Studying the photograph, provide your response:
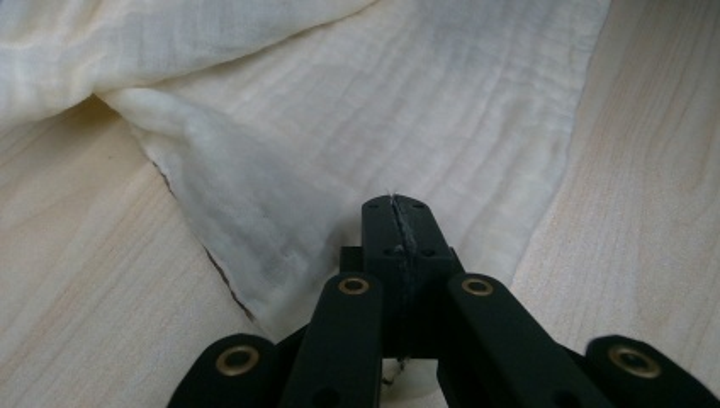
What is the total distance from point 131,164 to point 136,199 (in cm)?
1.3

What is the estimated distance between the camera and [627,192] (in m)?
0.124

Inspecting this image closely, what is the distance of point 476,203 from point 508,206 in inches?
0.42

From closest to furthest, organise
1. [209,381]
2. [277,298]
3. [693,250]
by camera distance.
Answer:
[209,381] → [277,298] → [693,250]

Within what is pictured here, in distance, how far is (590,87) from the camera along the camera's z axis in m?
0.140

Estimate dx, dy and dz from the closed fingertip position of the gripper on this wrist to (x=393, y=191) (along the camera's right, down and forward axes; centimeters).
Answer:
(0.1, -1.2, 0.8)

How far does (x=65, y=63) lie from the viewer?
0.126 metres

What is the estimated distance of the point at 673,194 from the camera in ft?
0.410

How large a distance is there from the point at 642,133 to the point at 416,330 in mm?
118

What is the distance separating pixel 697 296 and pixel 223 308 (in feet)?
0.472

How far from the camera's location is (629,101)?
13.8 centimetres

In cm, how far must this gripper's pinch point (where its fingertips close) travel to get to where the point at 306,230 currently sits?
2.6

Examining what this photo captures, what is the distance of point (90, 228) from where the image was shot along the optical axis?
113 mm

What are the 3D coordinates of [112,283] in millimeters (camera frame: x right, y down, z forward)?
(-73, 23, 107)

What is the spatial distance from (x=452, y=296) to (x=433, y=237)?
0.017m

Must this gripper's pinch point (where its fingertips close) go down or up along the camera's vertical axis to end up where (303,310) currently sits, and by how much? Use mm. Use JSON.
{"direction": "down", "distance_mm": 18}

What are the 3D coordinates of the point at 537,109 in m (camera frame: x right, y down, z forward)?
(0.065, -0.035, 0.135)

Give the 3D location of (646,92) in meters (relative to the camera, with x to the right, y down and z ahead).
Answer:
(0.109, -0.043, 0.140)

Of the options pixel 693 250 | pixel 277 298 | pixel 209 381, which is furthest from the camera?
pixel 693 250

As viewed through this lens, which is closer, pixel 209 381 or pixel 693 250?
pixel 209 381

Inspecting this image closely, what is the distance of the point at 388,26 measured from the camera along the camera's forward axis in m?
0.146

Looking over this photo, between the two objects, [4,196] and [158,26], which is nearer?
[4,196]

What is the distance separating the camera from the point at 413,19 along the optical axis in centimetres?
14.8

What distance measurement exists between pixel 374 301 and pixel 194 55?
11.7 centimetres

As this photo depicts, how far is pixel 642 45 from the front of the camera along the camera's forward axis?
0.148m

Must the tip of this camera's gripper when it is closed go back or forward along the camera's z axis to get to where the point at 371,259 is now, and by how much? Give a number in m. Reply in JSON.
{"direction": "back", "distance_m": 0.036}

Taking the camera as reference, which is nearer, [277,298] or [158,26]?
[277,298]
